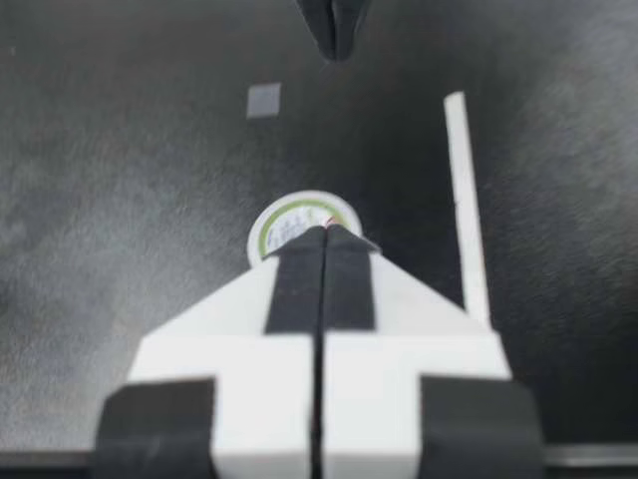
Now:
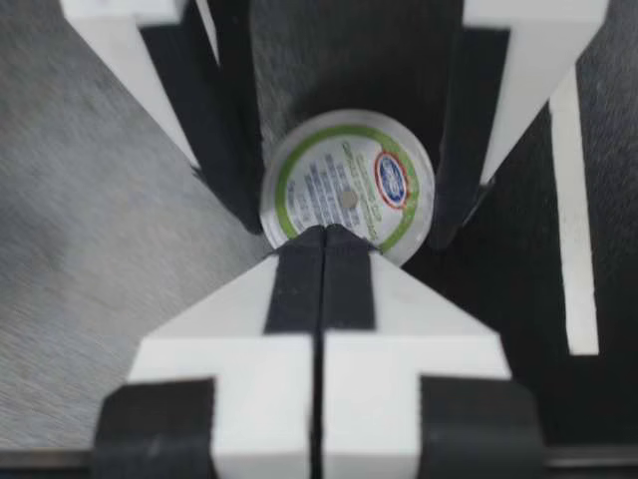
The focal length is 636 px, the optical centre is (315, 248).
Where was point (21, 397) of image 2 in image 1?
[73, 401]
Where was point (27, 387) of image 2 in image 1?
[78, 393]
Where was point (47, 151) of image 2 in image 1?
[107, 229]
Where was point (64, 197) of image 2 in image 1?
[117, 259]
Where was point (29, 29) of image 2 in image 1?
[101, 150]
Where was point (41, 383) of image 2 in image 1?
[89, 390]
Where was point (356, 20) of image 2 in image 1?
[328, 141]
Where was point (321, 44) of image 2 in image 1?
[304, 157]
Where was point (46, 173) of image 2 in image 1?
[105, 243]
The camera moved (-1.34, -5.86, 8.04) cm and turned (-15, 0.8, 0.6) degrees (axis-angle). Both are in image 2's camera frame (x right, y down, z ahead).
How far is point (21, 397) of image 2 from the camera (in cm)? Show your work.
In image 1: (73, 401)
Lens distortion: small
With the camera's turn undone = (73, 401) rotated by (15, -0.8, -0.6) degrees = (70, 234)
Parallax in y = 234 − 397 = -163 px
Pixels from centre = 234 − 248 = -14 px
Depth = (focal length × move down − pixels from centre × move ahead) ÷ parallax = (636 × (-5.86) − (-14) × 8.04) ÷ (-163) = (-3726.96 − (-112.56)) ÷ (-163) = -3614.4 ÷ (-163) = 22.2 cm
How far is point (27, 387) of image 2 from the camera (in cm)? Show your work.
In image 1: (78, 393)
Lens distortion: small
With the camera's turn undone = (78, 393) rotated by (15, -0.8, -0.6) degrees = (74, 227)
Parallax in y = 227 − 387 = -160 px
Pixels from centre = 227 − 248 = -21 px
Depth = (focal length × move down − pixels from centre × move ahead) ÷ parallax = (636 × (-5.86) − (-21) × 8.04) ÷ (-160) = (-3726.96 − (-168.84)) ÷ (-160) = -3558.12 ÷ (-160) = 22.2 cm
